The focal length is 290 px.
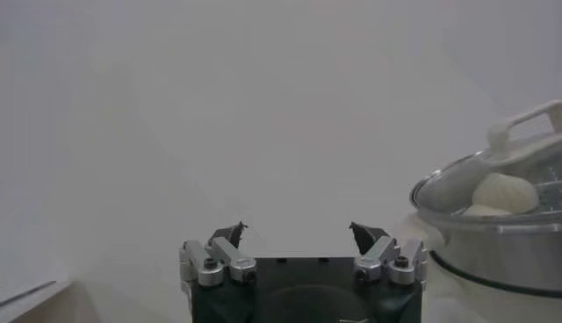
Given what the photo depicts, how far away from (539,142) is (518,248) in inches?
9.77

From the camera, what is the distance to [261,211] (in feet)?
2.02

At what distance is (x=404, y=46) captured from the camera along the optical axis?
0.59 metres

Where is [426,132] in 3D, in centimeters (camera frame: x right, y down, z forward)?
(30.7, -6.5, 61.5)

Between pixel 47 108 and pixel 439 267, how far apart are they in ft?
2.42

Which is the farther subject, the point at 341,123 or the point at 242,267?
the point at 341,123

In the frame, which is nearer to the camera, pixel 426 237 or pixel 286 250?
pixel 426 237

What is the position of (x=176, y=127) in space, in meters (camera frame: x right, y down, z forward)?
(-0.218, -0.072, 0.590)

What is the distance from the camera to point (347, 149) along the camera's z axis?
61.2 cm

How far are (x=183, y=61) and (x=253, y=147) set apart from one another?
223 mm

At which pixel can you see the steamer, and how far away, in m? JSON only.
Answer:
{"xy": [500, 250], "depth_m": 0.271}

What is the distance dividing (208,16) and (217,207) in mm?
388

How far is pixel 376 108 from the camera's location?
0.60m

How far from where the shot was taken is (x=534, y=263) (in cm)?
25.5

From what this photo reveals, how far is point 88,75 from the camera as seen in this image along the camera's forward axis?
0.57m

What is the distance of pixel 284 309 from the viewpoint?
131 millimetres

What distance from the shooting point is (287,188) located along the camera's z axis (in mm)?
614

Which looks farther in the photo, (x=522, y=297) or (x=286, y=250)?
(x=286, y=250)
